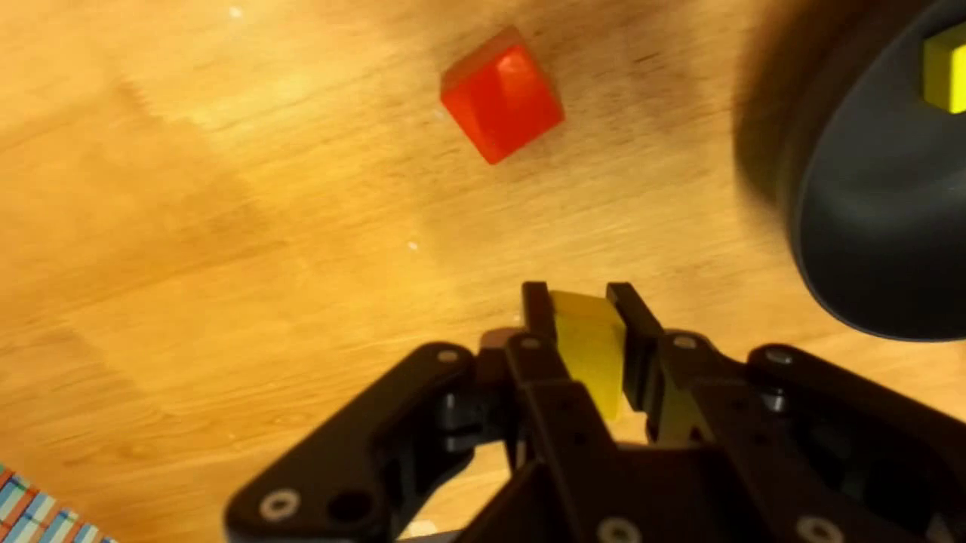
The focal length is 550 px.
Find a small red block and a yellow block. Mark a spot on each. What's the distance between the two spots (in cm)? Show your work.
Small red block: at (501, 102), depth ≈ 21.4 cm
Yellow block: at (944, 53), depth ≈ 21.5 cm
Difference across the image ≈ 17.3 cm
Depth difference = 21.5 - 21.4 = 0.1 cm
Straight-line distance = √(difference across the image² + depth difference²) = √(17.3² + 0.1²) = 17.3 cm
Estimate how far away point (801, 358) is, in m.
0.119
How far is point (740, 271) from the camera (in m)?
0.305
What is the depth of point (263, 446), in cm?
39.3
